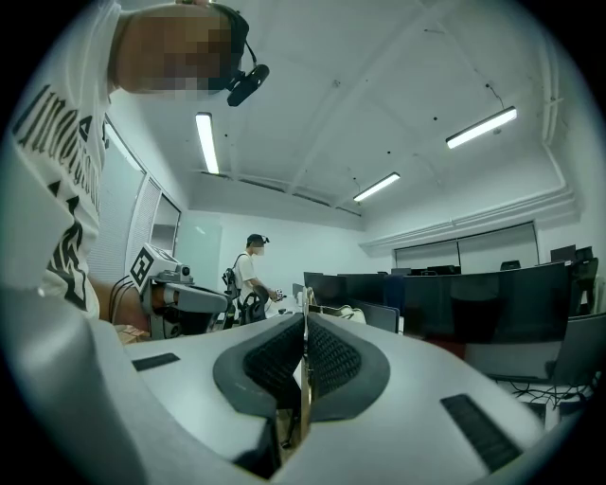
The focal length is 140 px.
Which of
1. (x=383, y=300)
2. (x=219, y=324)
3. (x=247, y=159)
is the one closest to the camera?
(x=383, y=300)

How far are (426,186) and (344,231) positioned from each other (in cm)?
260.3

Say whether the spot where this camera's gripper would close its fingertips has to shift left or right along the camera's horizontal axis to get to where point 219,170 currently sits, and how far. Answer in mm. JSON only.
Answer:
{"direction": "left", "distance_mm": 1482}

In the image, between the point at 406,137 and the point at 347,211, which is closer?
the point at 406,137

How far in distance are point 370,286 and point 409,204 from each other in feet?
11.277

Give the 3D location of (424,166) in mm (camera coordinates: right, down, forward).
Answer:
(2563, -1659, 2324)

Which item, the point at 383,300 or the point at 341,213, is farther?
the point at 341,213

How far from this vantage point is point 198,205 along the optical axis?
9.307ft

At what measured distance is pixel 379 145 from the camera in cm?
224.1

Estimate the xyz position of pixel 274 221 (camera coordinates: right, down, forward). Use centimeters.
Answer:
(-77.8, -55.5, 350.4)

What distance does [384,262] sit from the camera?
13.226 ft

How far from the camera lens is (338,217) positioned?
4398 millimetres

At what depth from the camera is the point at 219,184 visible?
10.354ft

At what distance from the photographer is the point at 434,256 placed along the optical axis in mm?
2824

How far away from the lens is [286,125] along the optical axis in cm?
205.8

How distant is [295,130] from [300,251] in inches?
103.44

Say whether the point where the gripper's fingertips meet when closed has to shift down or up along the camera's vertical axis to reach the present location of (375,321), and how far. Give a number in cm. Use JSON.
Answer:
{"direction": "down", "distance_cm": 47.3}

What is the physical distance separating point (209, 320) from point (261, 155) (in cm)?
338.2

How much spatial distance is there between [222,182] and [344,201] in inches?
133.52

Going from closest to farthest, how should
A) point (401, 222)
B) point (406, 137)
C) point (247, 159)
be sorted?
point (406, 137)
point (247, 159)
point (401, 222)

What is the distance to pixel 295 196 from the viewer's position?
3985 millimetres

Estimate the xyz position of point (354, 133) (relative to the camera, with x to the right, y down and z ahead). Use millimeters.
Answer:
(865, -1939, 2078)

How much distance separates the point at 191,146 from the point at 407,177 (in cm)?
490.4

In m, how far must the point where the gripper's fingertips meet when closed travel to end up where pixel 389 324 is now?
0.928

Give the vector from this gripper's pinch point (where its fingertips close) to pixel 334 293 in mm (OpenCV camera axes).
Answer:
(239, 339, 975)

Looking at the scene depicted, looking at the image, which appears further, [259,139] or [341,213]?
[341,213]

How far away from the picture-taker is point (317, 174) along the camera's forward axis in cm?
337.0
